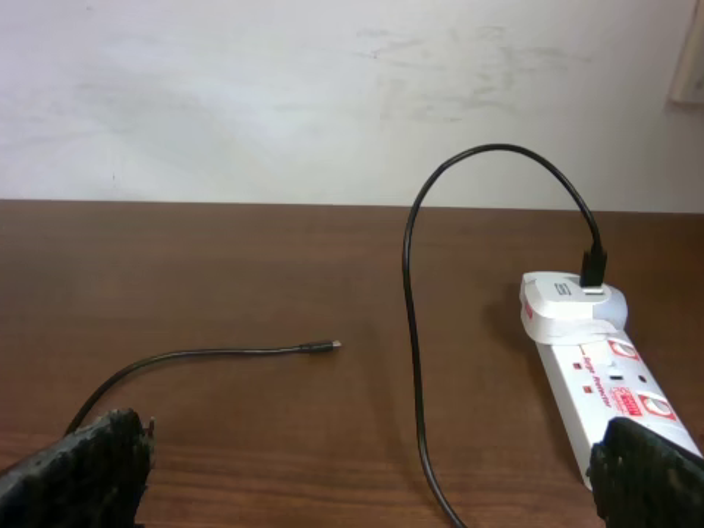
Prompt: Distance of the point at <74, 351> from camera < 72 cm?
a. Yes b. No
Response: a

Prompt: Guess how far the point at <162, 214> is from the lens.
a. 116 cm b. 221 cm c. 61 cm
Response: c

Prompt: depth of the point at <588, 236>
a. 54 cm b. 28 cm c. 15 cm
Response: a

